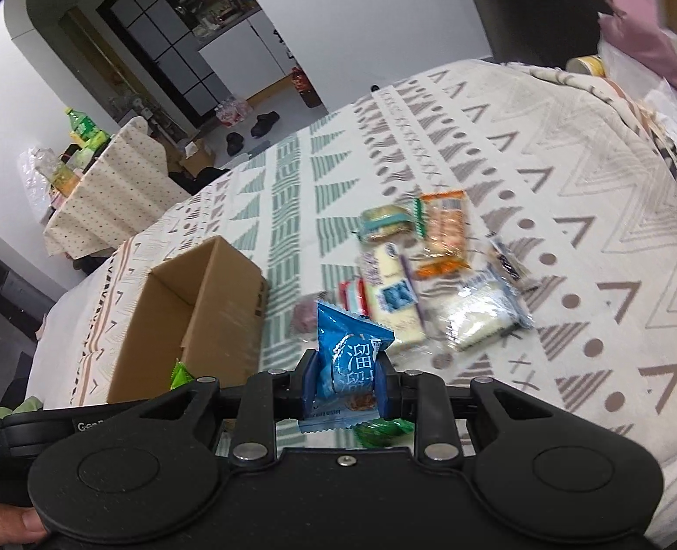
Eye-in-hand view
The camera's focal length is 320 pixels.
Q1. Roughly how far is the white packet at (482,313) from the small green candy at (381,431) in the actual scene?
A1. 11.8 centimeters

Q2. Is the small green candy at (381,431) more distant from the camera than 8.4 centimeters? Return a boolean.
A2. True

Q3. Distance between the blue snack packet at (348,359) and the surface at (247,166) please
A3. 65.0 centimeters

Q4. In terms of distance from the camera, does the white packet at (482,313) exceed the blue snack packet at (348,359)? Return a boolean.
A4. True

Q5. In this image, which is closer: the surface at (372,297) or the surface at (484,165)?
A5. The surface at (372,297)

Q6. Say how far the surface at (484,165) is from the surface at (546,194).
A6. 8.9 centimeters

